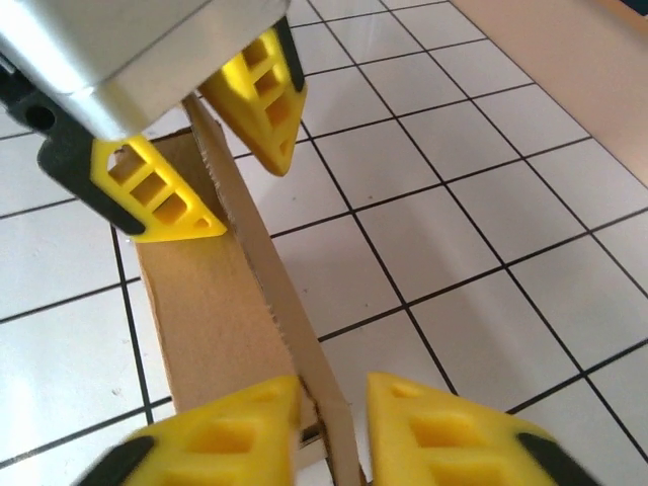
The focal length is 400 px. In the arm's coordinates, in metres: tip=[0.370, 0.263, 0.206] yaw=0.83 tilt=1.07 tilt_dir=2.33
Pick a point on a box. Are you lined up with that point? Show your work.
Box: at (235, 329)
Going straight down, the gripper lands at: (296, 473)
Offset right in the picture ≈ -0.030 m
Offset up in the picture ≈ 0.032 m
Picture right, in the arm's axes = (cos(yaw), sin(yaw)) = (cos(0.83), sin(0.83)) = (0.675, 0.738)
Picture up, in the arm's axes = (-sin(yaw), cos(yaw)) = (-0.738, 0.675)
Move = offset right · picture right + offset up · picture up = -0.030 · (0.675, 0.738) + 0.032 · (-0.738, 0.675) = (-0.044, -0.001) m
Target = tip + move = (0.370, 0.263) + (-0.044, -0.001) = (0.326, 0.262) m
Length of the move = √((-0.044)² + (-0.001)²) = 0.044 m
Lined up (within 0.02 m)? 0.044 ≥ 0.02, so no
